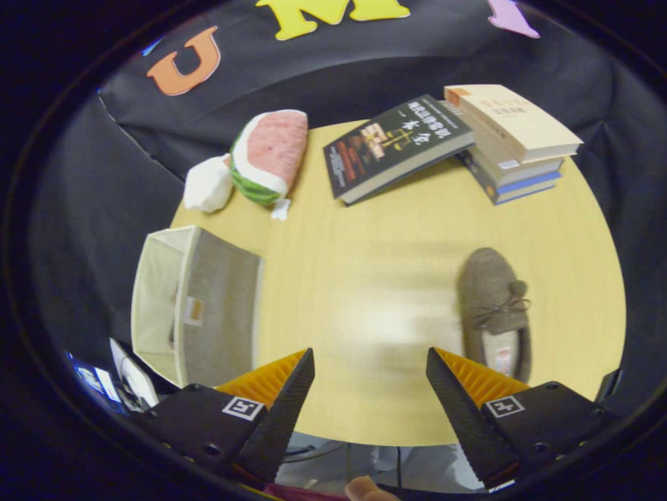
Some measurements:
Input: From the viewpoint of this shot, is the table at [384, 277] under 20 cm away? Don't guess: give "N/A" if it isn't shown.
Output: No.
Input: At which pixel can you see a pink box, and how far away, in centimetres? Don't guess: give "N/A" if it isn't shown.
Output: N/A
